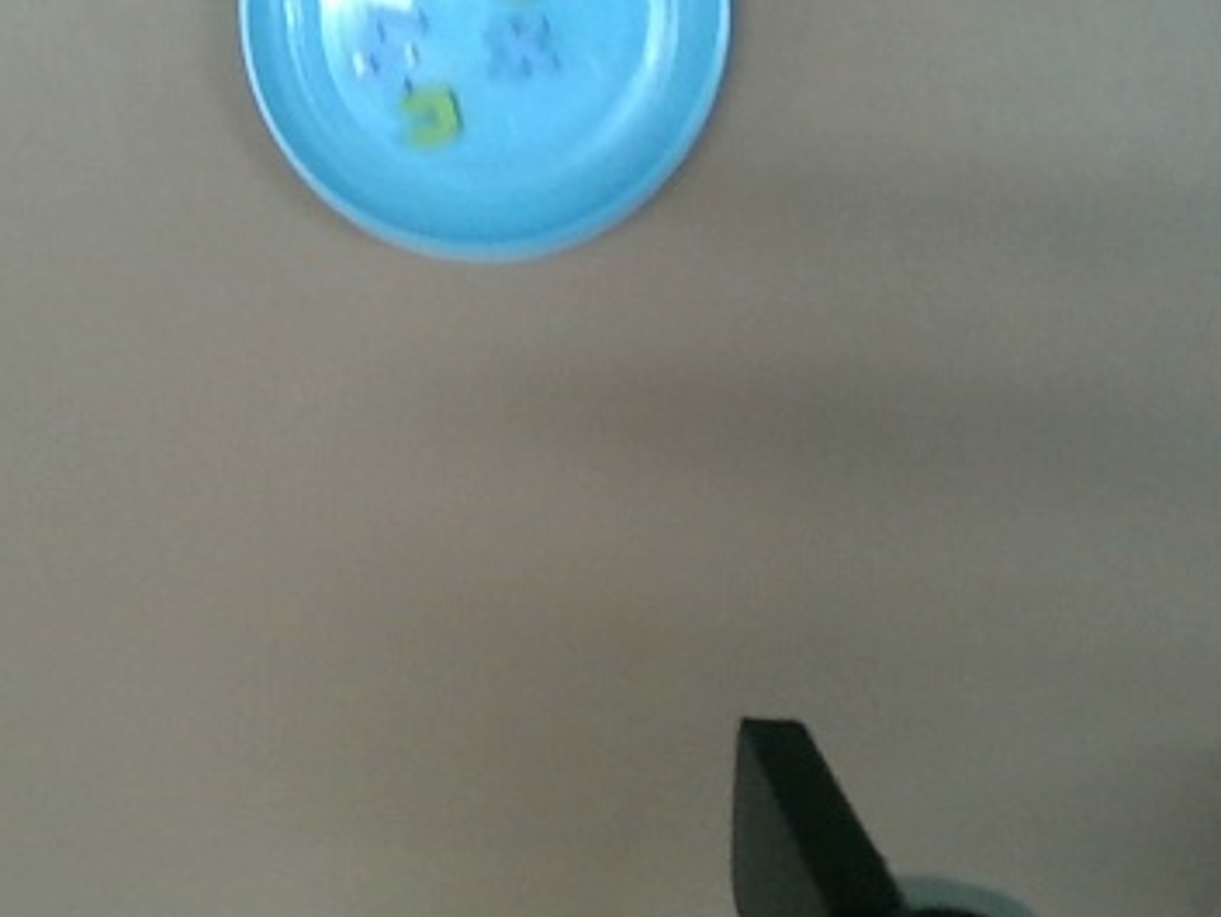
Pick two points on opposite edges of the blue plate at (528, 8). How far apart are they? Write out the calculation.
True span ≈ 19.9 cm
Opposite edges: (243, 8), (728, 8)
Span in the image = 728 - 243 = 485 px
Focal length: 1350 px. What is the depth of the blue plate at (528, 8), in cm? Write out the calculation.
Depth = focal length * true span / span in the image = 1350 * 19.9 / 485 = 55.4 cm
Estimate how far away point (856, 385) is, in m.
0.597
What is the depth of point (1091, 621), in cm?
61.3
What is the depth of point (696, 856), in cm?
63.6
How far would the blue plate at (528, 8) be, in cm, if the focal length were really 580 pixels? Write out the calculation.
Depth = focal length * true span / span in the image = 580 * 19.9 / 485 = 23.8 cm
